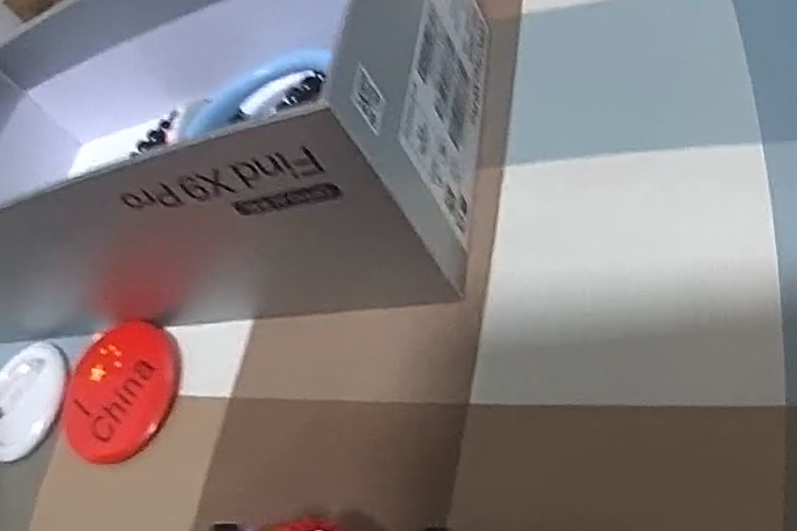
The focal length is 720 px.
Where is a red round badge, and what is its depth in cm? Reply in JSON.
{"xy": [124, 386], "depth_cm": 19.1}
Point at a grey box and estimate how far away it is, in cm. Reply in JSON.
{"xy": [336, 204], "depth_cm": 13.2}
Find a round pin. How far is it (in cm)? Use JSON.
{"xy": [21, 407], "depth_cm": 21.8}
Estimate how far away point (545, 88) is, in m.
0.17
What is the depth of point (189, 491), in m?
0.17
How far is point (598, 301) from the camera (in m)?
0.14
